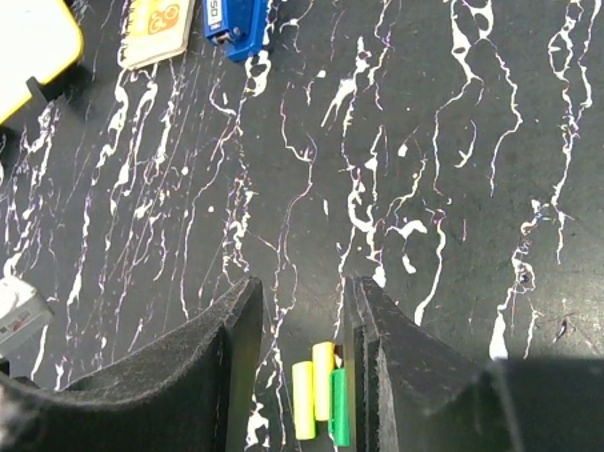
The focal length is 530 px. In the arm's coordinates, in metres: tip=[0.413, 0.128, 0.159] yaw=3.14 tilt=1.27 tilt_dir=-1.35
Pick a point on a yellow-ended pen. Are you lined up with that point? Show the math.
Yellow-ended pen: at (304, 371)
Where the gripper would land if it went straight down: (471, 333)
Error right in the image: about -0.096 m
Error up in the image: about -0.015 m
Image right, in the arm's axes = (cos(yaw), sin(yaw)) = (cos(3.14), sin(3.14)) = (-1.000, 0.002)
Image up, in the arm's axes = (-sin(yaw), cos(yaw)) = (-0.002, -1.000)
Move = error right * image right + error up * image up = -0.096 * (-1.000, 0.002) + (-0.015) * (-0.002, -1.000) = (0.096, 0.015) m
New position = tip + move = (0.413, 0.128) + (0.096, 0.015) = (0.509, 0.143) m
Distance to move = sqrt(0.096^2 + 0.015^2) = 0.097 m
Lined up (within 0.02 m)? 0.097 >= 0.02, so no
